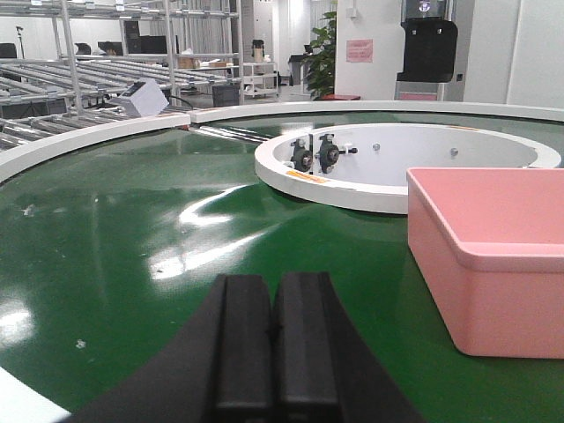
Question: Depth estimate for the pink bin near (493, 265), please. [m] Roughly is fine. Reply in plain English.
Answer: 0.32 m or so.

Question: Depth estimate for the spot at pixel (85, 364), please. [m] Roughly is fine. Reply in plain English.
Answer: 0.36 m or so.

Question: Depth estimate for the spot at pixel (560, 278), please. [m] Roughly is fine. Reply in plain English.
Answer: 0.32 m or so.

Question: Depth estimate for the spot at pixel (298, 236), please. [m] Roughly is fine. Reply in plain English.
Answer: 0.58 m or so.

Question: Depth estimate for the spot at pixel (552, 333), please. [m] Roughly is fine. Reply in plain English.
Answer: 0.34 m or so.

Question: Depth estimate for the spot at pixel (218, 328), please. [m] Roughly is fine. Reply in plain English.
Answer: 0.09 m or so.

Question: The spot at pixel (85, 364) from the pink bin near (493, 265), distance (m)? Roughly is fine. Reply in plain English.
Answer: About 0.33 m.

